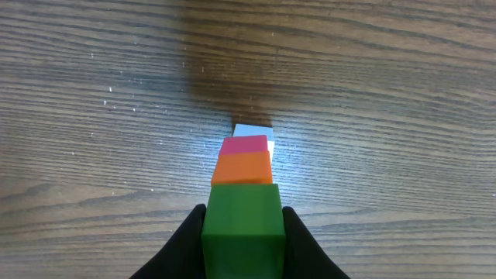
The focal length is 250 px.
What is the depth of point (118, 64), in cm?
16.8
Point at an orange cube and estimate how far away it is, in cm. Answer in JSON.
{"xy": [242, 167], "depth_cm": 11.3}
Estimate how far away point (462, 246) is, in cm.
21.2
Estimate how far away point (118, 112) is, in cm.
18.0
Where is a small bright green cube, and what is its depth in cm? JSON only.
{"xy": [243, 235], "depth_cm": 7.7}
